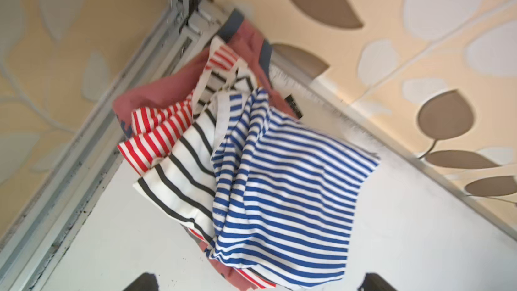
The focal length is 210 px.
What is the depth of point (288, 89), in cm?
34.1
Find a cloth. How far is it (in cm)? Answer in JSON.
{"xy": [291, 174], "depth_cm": 24.6}
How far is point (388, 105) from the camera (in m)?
0.360
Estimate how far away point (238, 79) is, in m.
0.238
